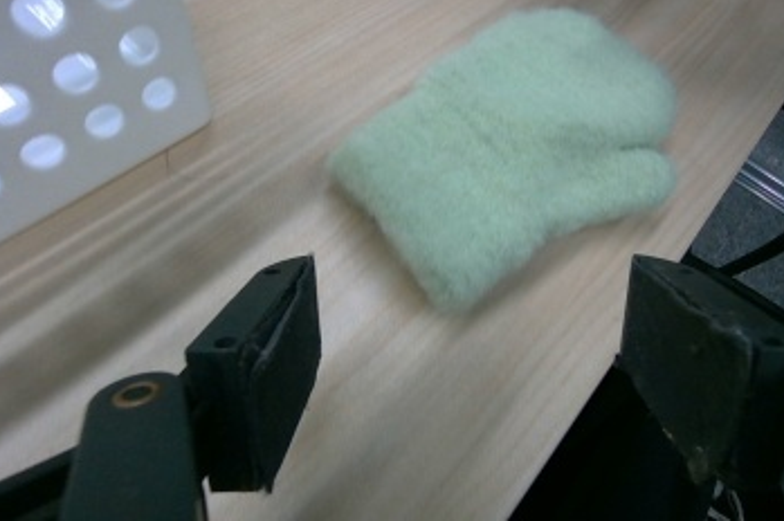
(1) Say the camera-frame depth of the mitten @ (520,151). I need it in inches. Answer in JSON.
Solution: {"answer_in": 5.3}
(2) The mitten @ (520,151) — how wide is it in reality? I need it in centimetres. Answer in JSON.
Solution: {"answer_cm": 7.0}
